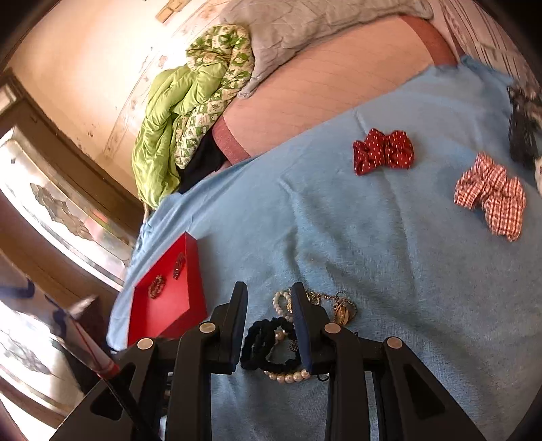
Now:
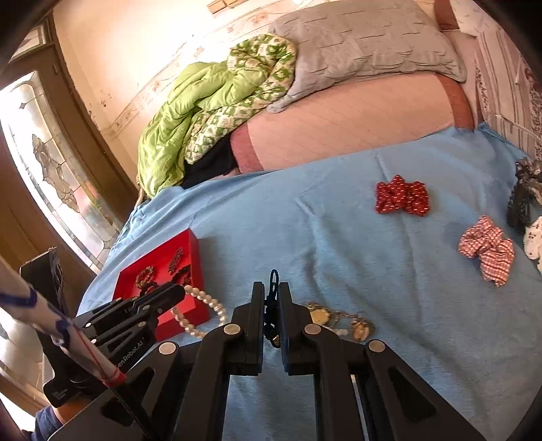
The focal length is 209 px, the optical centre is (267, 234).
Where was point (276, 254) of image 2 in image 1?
[261, 241]
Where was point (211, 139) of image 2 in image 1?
[193, 140]
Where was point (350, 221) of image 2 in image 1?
[330, 191]
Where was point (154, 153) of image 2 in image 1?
[146, 167]
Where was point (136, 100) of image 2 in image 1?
[119, 122]
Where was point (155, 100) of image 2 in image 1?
[137, 117]
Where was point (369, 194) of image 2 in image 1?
[349, 156]
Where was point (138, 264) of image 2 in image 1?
[149, 275]
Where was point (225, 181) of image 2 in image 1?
[215, 177]
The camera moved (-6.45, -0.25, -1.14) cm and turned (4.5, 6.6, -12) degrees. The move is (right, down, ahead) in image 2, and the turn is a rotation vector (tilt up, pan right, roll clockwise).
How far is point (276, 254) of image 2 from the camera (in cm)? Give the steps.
Match in image 1: (261, 241)
Lens distortion: small
Corrected for the turn = (261, 241) rotated by (-4.5, -6.6, 12) degrees = (234, 254)
Disparity in x = 234 - 276 = -42 px
Pixels from centre = 234 - 267 = -33 px
Depth = (focal length * move right - pixels from centre * move ahead) / disparity = (209 * (-6.45) - (-33) * (-1.14)) / (-42) = (-1348.05 - 37.62) / (-42) = -1385.67 / (-42) = 33.0 cm
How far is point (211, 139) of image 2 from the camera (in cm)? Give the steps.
Match in image 1: (193, 140)
Lens distortion: too large to triangulate
Estimated depth ~ 62.8 cm
